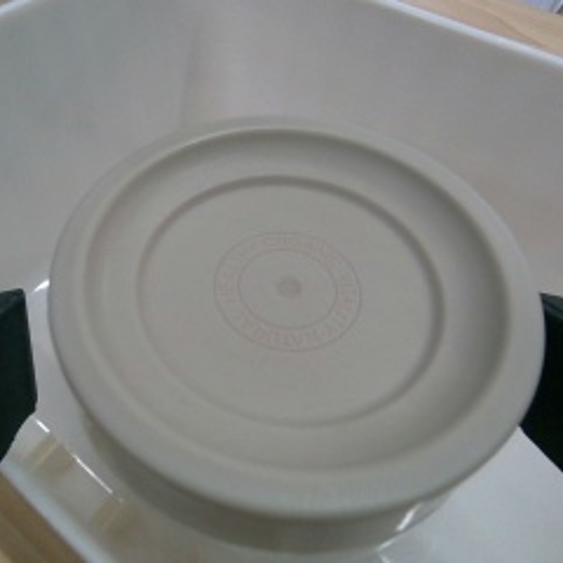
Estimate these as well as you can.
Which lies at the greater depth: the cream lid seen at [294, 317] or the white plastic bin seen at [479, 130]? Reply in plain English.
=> The white plastic bin, by depth.
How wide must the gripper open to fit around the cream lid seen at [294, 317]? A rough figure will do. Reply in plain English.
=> My estimate is 7 centimetres.
